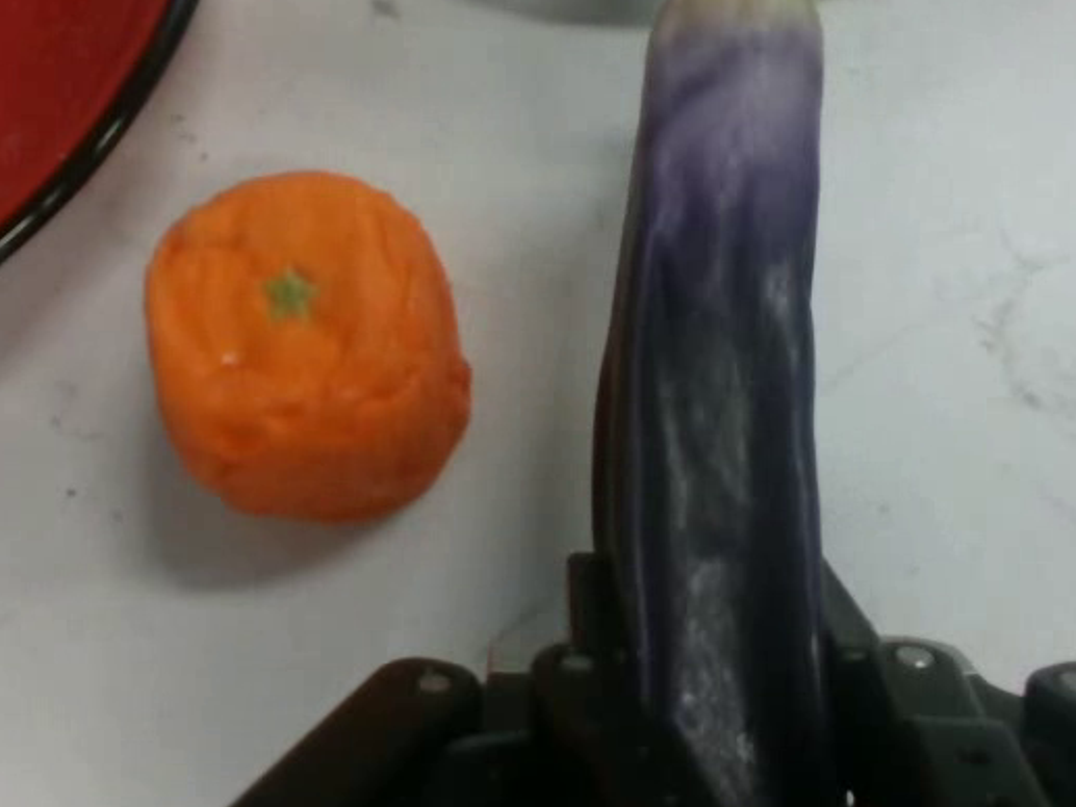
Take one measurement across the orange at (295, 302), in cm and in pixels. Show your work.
Actual size ≈ 6.7 cm
Edges: (266, 175), (345, 522)
Size in the image = √((345 - 266)² + (522 - 175)²) = 356 px
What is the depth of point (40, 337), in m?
0.265
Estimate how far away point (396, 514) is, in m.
0.249
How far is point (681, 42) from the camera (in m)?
0.185
